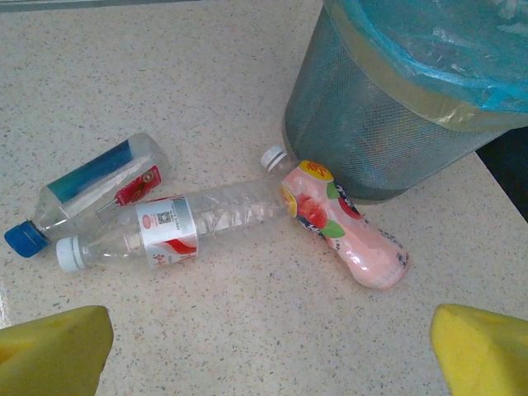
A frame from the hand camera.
> Taking the blue-capped bottle near <116, 179> as zero, is the gripper's sideways error toward the camera's left or right?
Right.
> Scanning the image from right to left, is the pink bottle near <376, 259> passed before the pink-labelled bottle near <158, 233>?
Yes.
> To set a cup down right next to the pink-labelled bottle near <158, 233>, which side of the image should it go on, right or left?
Left.
> To narrow the gap between the pink bottle near <376, 259> and the blue-capped bottle near <116, 179> by nudging only the blue-capped bottle near <116, 179>, which side of the blue-capped bottle near <116, 179> do you touch, right or left, in the camera's view?
Left.
